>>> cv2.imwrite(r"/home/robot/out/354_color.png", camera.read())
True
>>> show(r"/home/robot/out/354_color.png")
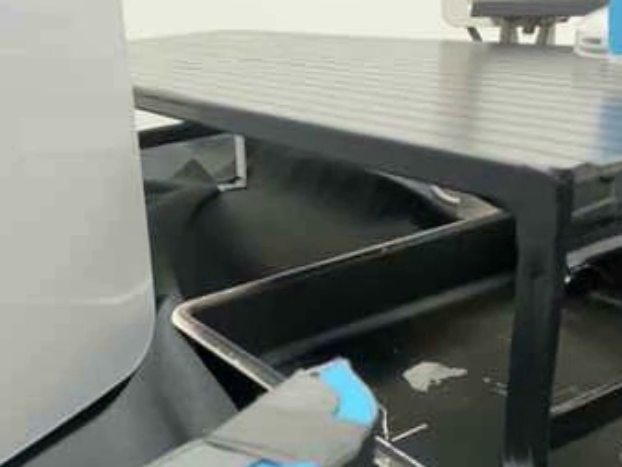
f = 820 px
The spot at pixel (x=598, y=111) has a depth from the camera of 311mm.
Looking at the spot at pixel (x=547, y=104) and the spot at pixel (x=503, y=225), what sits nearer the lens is the spot at pixel (x=547, y=104).
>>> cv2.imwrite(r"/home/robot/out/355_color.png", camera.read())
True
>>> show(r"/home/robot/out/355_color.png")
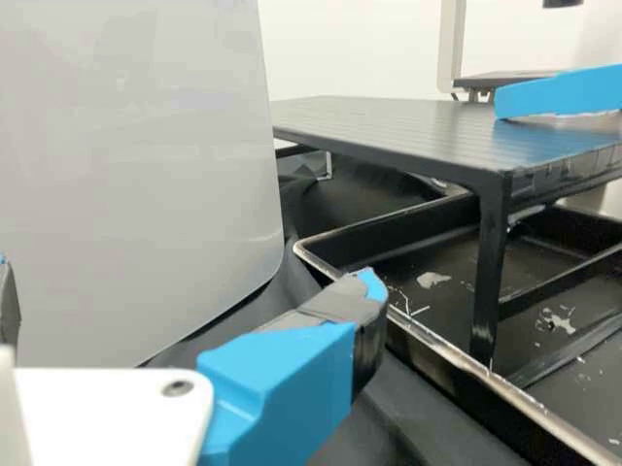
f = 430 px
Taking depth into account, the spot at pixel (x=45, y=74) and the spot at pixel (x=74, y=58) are 19mm apart.
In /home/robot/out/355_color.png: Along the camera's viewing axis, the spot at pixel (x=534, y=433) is 221mm out.
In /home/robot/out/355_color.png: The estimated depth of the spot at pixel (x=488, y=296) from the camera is 241mm.
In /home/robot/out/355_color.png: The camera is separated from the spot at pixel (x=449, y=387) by 276mm.
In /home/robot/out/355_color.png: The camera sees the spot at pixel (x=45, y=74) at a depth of 244mm.
